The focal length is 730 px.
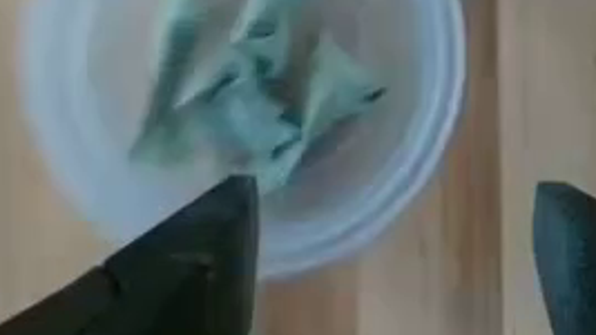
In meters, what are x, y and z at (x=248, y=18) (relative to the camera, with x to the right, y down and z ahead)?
(-0.014, -0.044, 0.213)

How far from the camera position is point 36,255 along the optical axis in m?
0.236

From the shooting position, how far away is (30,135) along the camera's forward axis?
234 millimetres

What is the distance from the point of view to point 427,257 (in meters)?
0.223

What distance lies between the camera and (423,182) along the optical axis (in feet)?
0.723

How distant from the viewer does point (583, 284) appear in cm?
8.9

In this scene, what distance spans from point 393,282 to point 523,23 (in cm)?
8.9

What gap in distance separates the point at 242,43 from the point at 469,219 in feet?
0.286

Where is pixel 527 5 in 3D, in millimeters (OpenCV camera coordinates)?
(72, -50, 217)

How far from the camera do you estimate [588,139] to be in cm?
21.6

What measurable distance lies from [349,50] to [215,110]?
45 millimetres

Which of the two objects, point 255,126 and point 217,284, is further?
point 255,126

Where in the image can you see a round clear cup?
(244, 52)

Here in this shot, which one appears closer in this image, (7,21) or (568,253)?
(568,253)

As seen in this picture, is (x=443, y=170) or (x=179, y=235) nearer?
(x=179, y=235)

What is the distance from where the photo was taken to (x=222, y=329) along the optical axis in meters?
0.087

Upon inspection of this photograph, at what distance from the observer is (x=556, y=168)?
218 millimetres

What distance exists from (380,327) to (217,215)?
5.68 inches
